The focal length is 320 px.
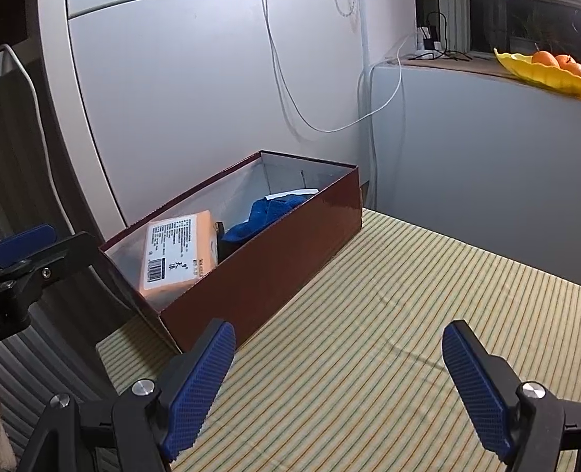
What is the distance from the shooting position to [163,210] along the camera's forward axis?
1.373 ft

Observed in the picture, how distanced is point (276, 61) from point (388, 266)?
40.6cm

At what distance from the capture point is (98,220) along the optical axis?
386 mm

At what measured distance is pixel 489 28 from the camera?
3.076 ft

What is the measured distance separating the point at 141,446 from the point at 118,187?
42.0 cm

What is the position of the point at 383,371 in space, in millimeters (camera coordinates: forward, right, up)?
(278, 85, -130)

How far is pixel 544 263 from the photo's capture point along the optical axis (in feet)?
1.94

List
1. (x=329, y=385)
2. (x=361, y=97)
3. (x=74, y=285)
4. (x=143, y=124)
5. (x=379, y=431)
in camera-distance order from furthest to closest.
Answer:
(x=361, y=97)
(x=74, y=285)
(x=143, y=124)
(x=329, y=385)
(x=379, y=431)

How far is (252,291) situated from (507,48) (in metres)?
1.36

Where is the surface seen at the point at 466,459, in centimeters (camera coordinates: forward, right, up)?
(18.6, 13.5, -18.5)

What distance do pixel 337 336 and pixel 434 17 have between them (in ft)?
4.27

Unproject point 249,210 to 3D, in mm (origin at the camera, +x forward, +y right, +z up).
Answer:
(544, -70, 43)

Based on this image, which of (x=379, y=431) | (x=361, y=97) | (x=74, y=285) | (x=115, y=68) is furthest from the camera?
(x=361, y=97)

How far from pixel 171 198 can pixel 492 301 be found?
465 mm

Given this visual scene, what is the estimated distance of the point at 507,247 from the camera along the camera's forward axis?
65.3cm

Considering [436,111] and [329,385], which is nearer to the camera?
[329,385]

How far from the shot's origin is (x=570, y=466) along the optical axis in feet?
0.45

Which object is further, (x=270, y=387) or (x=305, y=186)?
(x=305, y=186)

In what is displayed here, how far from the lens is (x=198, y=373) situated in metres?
0.08

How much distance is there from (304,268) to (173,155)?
0.852 feet

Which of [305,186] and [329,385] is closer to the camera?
[329,385]

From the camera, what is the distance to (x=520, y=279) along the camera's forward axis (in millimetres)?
327

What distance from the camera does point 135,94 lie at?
1.228 ft
